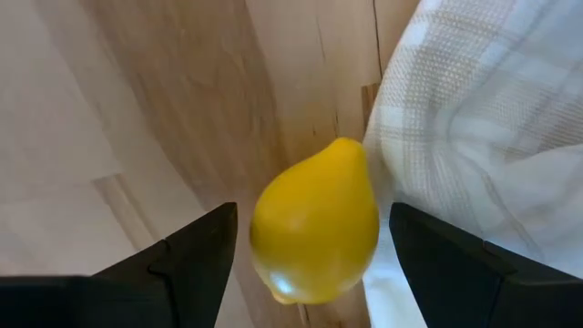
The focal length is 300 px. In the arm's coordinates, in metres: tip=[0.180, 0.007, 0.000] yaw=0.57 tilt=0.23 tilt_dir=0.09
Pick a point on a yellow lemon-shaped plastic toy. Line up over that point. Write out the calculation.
Yellow lemon-shaped plastic toy: at (314, 223)
Spot straight below the gripper: (320, 217)
Gap right in the picture ≈ -0.006 m
Gap up in the picture ≈ 0.009 m (measured parallel to the ground, though from here the point appears below the landing spot)
Picture right, in the arm's axes = (cos(yaw), sin(yaw)) = (cos(0.57), sin(0.57)) = (0.842, 0.540)
Picture up, in the arm's axes = (-sin(yaw), cos(yaw)) = (-0.540, 0.842)
Move = gap right × picture right + gap up × picture up = -0.006 × (0.842, 0.540) + 0.009 × (-0.540, 0.842) = (-0.010, 0.004) m
Target = tip + move = (0.180, 0.007) + (-0.010, 0.004) = (0.170, 0.011) m
Distance to move = √((-0.010)² + 0.004²) = 0.011 m
Already lined up (within 0.02 m)? 0.011 < 0.02, so yes
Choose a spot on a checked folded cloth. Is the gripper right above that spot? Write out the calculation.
Checked folded cloth: at (483, 128)
Spot straight below the gripper: (320, 217)
Gap right in the picture ≈ 0.061 m
Gap up in the picture ≈ 0.031 m
Picture right, in the arm's axes = (cos(yaw), sin(yaw)) = (cos(0.57), sin(0.57)) = (0.842, 0.540)
Picture up, in the arm's axes = (-sin(yaw), cos(yaw)) = (-0.540, 0.842)
Move = gap right × picture right + gap up × picture up = 0.061 × (0.842, 0.540) + 0.031 × (-0.540, 0.842) = (0.035, 0.059) m
Target = tip + move = (0.180, 0.007) + (0.035, 0.059) = (0.215, 0.066) m
Distance to move = √(0.035² + 0.059²) = 0.069 m
Lined up (within 0.02 m)? 0.069 ≥ 0.02, so no
